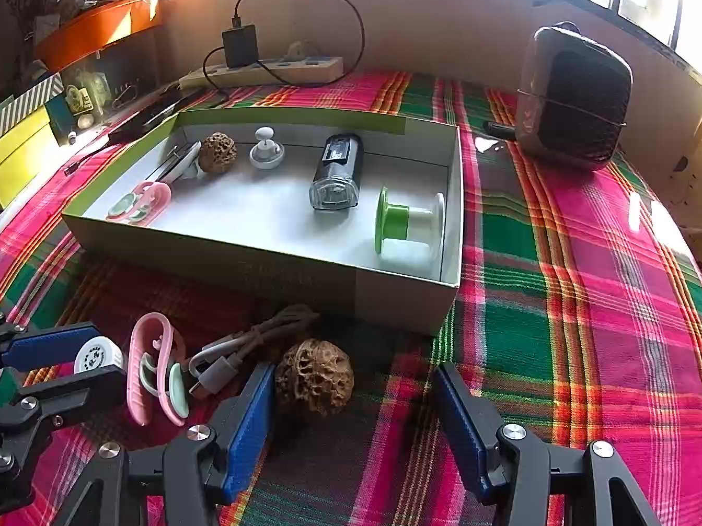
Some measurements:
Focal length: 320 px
To fit around the brown walnut seen at 314,377, the fingers should spread 27 millimeters.
Measured point to point, the grey heater seen at 572,100 and the power strip seen at 261,71 are 383 millimeters apart.
The photo places the brown walnut seen at 314,377 at a depth of 103 millimeters.
Of the grey heater seen at 572,100 and the power strip seen at 261,71, the camera is closer to the grey heater.
